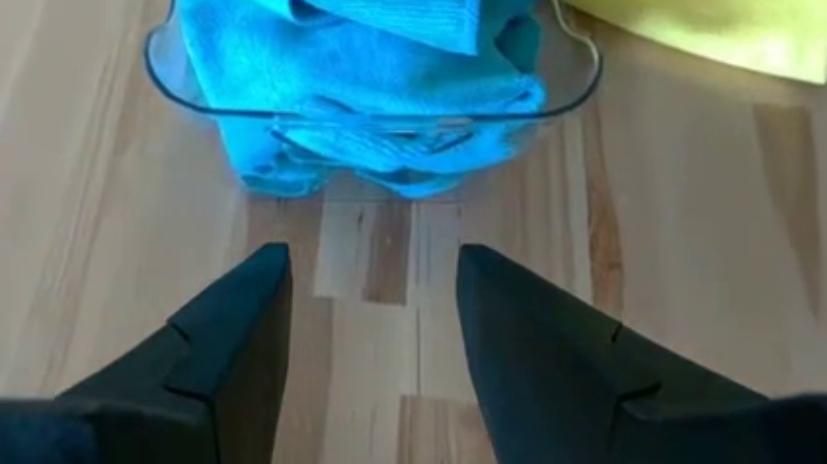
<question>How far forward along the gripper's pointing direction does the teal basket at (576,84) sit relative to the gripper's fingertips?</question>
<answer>Counting only the direction the gripper points, the teal basket at (576,84) is ahead of the jaw tips by 249 millimetres.</answer>
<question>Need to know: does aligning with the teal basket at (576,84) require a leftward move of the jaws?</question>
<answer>no</answer>
